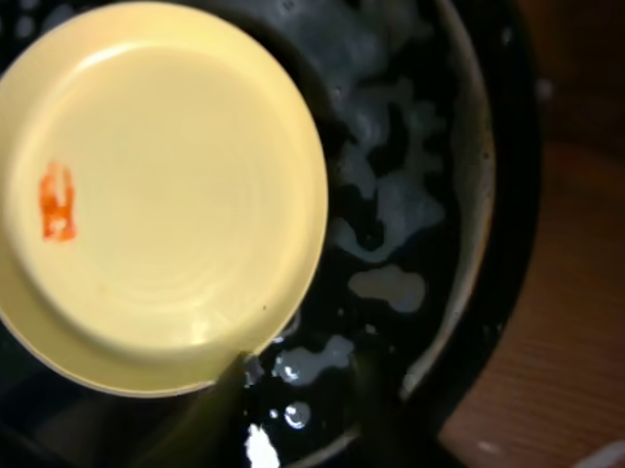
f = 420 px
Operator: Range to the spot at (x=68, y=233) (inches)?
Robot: Approximately 8.8 inches.
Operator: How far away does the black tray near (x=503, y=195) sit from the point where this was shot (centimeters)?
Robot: Approximately 19.4 centimeters.
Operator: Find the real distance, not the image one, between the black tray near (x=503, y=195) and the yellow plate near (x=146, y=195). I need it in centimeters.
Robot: Approximately 17.5 centimeters.
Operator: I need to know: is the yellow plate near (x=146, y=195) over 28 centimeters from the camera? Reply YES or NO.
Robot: NO.
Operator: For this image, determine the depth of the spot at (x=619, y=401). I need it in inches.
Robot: Approximately 7.6 inches.
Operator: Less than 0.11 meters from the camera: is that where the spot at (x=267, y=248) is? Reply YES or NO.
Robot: NO.
